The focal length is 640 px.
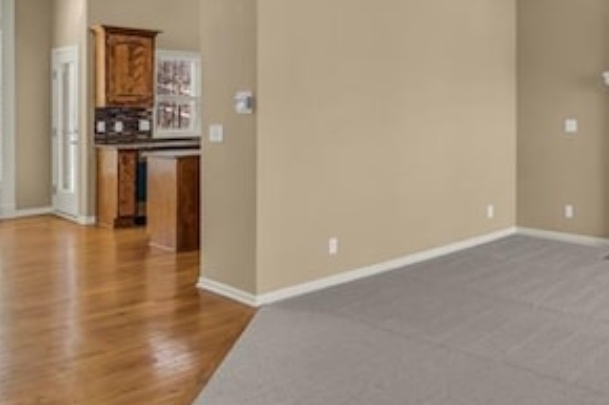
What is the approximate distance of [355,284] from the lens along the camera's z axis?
16.5 feet

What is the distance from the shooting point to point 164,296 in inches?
196

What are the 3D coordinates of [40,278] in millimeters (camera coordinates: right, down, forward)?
(-1988, 549, 5689)

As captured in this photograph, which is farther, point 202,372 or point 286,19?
point 286,19

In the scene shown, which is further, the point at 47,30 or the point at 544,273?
the point at 47,30

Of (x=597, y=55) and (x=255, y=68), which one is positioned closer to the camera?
(x=255, y=68)

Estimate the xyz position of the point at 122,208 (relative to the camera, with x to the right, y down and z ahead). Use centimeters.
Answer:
(-196, 2, 786)

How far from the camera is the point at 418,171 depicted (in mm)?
5565

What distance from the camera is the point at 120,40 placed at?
26.6 feet

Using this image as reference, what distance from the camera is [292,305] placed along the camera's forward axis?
4577mm

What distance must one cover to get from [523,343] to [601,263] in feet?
6.89

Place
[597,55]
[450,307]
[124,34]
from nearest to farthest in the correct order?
[450,307], [597,55], [124,34]

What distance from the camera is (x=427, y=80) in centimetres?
554

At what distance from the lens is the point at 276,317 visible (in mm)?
4326

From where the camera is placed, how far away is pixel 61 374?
12.0ft

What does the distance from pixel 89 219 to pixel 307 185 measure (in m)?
4.30

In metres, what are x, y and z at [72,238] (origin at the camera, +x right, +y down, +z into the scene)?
(-2.30, 0.32, 7.37)

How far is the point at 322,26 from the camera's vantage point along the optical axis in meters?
4.74

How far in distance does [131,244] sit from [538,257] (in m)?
3.96

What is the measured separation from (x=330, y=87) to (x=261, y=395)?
245 cm

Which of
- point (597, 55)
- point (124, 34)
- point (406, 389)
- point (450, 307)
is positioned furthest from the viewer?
point (124, 34)

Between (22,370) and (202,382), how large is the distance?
3.18ft

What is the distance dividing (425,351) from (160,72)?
637 cm
